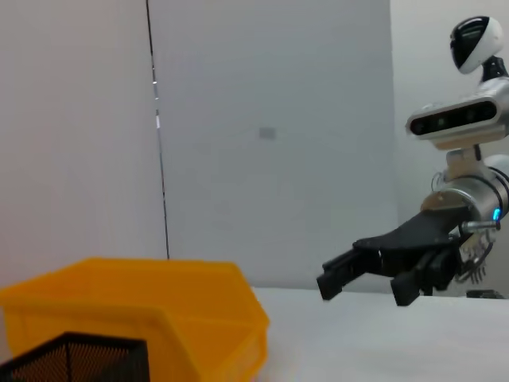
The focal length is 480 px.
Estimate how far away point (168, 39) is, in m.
0.825
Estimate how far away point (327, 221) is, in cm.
78.6
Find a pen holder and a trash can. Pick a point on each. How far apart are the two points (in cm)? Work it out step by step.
Pen holder: at (80, 359), depth ≈ 35.4 cm
Trash can: at (158, 311), depth ≈ 36.7 cm
Gap across the image ≈ 6.2 cm
Depth gap = 36.7 − 35.4 = 1.3 cm
Total distance = √(gap across the image² + depth gap²) = √(6.2² + 1.3²) = 6.3 cm
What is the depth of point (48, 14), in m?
0.612
